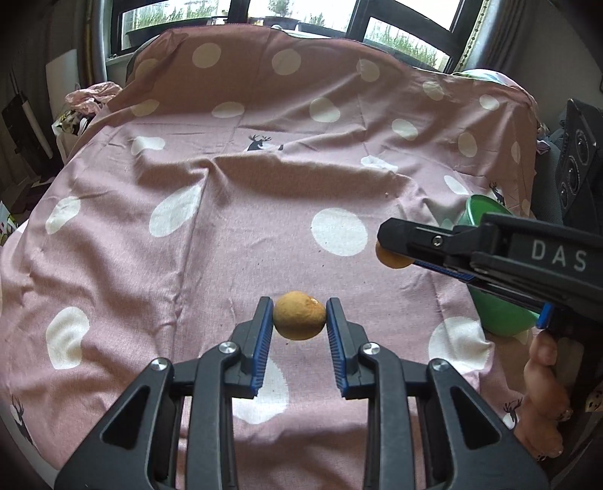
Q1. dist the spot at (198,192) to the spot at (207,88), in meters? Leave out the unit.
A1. 0.350

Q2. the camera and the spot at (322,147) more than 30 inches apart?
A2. no

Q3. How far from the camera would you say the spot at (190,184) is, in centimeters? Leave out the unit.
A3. 22.2

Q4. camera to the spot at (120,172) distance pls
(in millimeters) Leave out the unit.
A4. 240

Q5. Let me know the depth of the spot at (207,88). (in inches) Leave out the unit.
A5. 15.0

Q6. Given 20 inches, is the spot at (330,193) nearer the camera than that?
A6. yes

